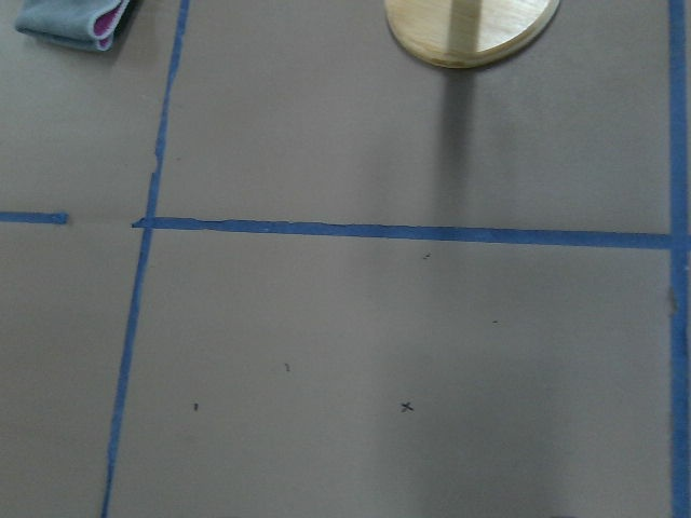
(1) Could you estimate how far the surface at (90,134) is from the camera?
Solution: approx. 18.5 inches
(2) Could you estimate how far the surface at (295,45) is from the camera?
Solution: approx. 16.6 inches
(3) Could you estimate how far the surface at (646,173) is from the camera?
Solution: approx. 12.9 inches
(4) Could you estimate how far the surface at (582,117) is from the camera?
Solution: approx. 13.6 inches
(5) Could you estimate how far the surface at (214,37) is from the camera?
Solution: approx. 17.6 inches
(6) Could you estimate how far the surface at (296,152) is from the camera?
Solution: approx. 15.9 inches
(7) Judge whether the surface at (279,472) lies more than 30 inches away from the camera.
Solution: no
(8) Please estimate how far the surface at (90,134) lies from the surface at (582,117).
Solution: approx. 16.7 inches
